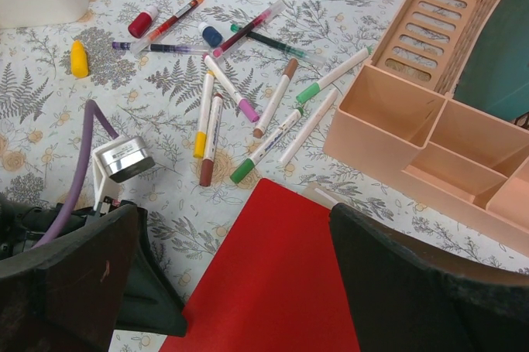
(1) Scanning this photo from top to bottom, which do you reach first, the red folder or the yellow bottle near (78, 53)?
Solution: The yellow bottle
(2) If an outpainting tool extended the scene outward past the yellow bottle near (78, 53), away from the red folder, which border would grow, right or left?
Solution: Left
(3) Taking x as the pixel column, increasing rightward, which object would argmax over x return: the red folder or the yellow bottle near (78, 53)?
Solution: The red folder
